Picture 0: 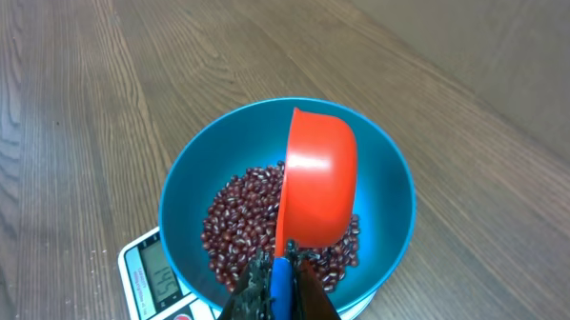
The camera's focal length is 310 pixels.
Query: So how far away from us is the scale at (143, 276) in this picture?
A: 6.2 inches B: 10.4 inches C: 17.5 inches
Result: B
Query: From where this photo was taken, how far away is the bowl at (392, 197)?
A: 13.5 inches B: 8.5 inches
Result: B
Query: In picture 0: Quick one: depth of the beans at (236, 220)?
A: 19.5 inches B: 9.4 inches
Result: B
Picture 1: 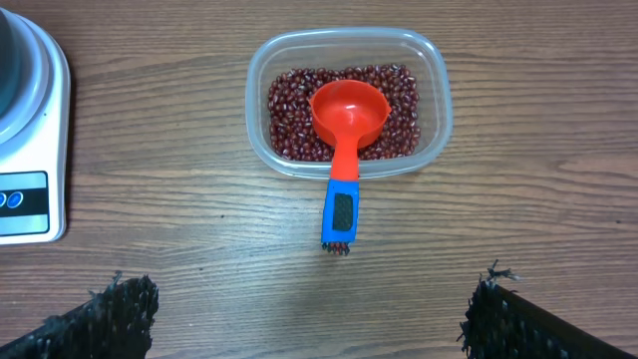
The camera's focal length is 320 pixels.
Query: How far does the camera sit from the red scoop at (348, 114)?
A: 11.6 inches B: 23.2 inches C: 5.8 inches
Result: A
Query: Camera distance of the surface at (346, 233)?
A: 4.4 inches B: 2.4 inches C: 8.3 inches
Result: C
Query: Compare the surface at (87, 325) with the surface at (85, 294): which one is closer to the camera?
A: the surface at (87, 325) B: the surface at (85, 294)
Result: A
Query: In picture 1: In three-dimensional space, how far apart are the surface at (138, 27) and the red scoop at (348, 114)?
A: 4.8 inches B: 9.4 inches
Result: B
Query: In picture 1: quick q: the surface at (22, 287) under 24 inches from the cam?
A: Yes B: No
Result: A
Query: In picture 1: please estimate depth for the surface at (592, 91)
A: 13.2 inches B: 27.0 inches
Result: A
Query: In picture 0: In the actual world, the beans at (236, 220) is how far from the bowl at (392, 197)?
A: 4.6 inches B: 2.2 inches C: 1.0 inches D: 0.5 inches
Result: A
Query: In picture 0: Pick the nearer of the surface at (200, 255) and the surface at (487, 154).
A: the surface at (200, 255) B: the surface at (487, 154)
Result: A
